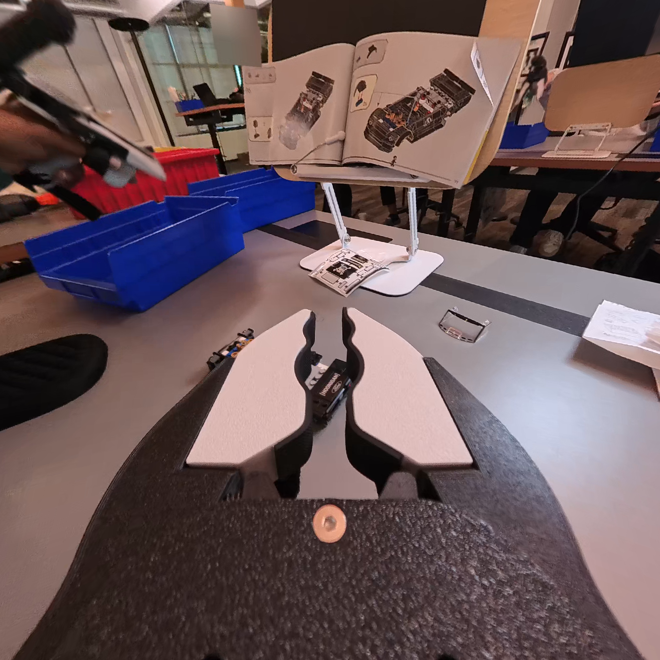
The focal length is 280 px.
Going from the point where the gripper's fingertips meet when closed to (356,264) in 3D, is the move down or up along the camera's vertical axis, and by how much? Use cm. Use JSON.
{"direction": "up", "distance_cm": 10.1}

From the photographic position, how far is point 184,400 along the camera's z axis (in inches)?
3.10

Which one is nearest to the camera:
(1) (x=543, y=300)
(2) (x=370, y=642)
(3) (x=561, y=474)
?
(2) (x=370, y=642)

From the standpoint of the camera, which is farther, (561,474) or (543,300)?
(543,300)

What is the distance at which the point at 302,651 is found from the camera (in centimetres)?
3.7

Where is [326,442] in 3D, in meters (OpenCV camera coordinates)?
(-0.003, 0.096, 0.237)

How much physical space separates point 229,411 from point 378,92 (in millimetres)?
376

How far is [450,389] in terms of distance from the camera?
8.3cm

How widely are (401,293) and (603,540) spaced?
0.31 metres

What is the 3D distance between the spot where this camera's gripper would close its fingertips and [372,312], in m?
0.25

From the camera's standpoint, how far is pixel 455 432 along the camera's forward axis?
2.75 inches

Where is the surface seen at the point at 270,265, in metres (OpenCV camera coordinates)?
(-0.114, -0.124, 0.530)

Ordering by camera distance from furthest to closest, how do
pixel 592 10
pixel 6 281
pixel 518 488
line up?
pixel 592 10
pixel 6 281
pixel 518 488

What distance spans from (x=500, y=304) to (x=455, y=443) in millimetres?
370

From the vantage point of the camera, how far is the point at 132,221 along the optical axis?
570mm

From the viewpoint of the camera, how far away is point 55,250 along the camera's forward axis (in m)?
0.47

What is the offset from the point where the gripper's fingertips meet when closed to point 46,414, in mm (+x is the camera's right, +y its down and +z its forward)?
(-293, 95, 142)

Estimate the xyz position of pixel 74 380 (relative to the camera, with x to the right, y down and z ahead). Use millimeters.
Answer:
(-277, 55, 300)

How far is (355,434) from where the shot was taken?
71mm

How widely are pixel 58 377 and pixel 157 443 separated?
0.35m

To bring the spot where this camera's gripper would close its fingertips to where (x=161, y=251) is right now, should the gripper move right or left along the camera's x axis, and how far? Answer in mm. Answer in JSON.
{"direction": "left", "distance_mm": 261}

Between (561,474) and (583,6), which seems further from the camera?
(583,6)

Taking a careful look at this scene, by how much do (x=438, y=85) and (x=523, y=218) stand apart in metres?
1.99

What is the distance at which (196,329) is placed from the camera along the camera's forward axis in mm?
385

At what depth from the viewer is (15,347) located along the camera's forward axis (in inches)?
15.21

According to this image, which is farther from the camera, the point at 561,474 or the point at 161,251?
the point at 161,251

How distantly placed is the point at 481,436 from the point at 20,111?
51.4cm
